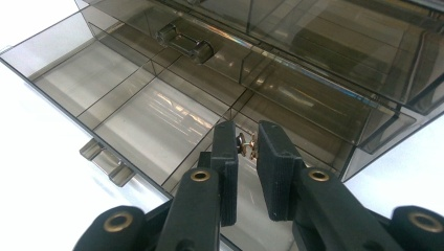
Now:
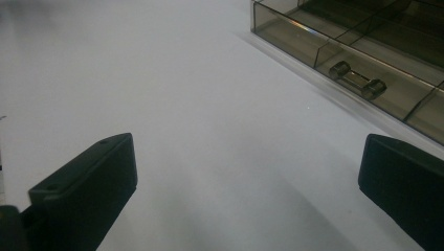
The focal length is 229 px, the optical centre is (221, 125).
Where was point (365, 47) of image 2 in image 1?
[154, 92]
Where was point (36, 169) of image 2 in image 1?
out of view
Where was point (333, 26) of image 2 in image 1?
[128, 64]
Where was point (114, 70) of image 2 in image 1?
out of view
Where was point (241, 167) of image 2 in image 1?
out of view
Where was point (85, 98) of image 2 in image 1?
out of view
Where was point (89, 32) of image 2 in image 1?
out of view
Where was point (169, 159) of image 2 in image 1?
out of view
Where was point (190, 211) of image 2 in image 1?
out of view
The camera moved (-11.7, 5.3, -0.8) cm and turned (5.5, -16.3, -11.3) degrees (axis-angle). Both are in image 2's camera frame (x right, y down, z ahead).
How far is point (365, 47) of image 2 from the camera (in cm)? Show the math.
Match in image 1: (154, 92)
Lens distortion: small
With the camera's turn undone = (154, 92) rotated by (-5.5, 16.3, 11.3) degrees = (226, 109)
Parallax in x = 226 − 365 = -139 px
Pixels from centre = 226 − 221 = 5 px
Depth = (focal length × move right − pixels from centre × move ahead) ÷ parallax = (229 × (-11.7) − 5 × (-0.8)) ÷ (-139) = (-2679.3 − (-4)) ÷ (-139) = -2675.3 ÷ (-139) = 19.2 cm
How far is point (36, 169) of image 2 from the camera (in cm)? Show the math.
Match in image 1: out of view, so can't triangulate
Depth ≈ 14.3 cm
